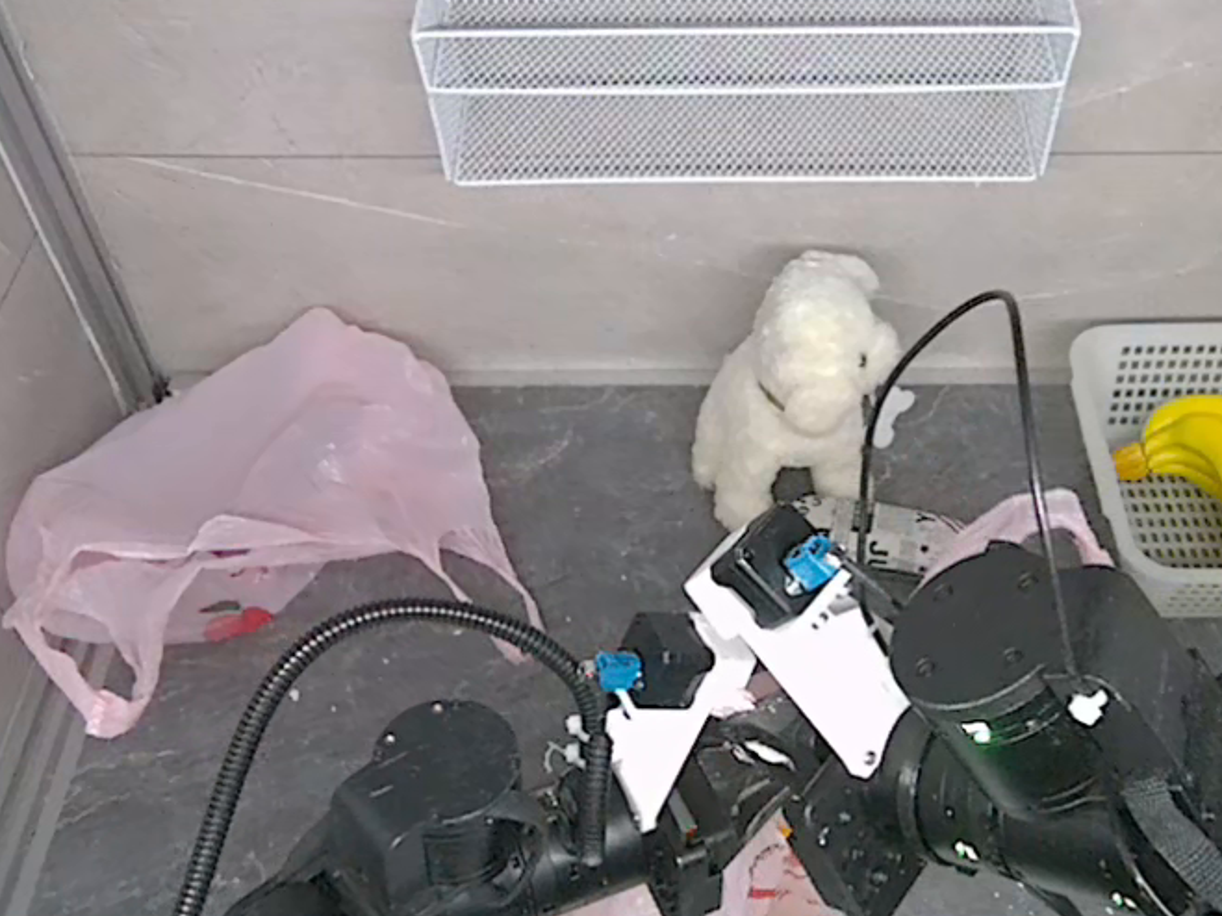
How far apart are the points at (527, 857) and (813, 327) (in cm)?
52.3
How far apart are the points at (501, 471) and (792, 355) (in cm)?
31.2
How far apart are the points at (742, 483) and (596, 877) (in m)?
0.542
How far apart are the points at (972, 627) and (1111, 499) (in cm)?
66.9
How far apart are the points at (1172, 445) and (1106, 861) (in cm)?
76.1
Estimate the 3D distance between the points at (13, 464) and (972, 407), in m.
0.803
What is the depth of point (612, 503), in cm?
114.5
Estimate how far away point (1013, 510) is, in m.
0.793
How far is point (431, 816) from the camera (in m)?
0.498
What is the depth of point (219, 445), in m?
1.092
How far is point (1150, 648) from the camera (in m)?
0.370
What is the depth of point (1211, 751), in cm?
39.3
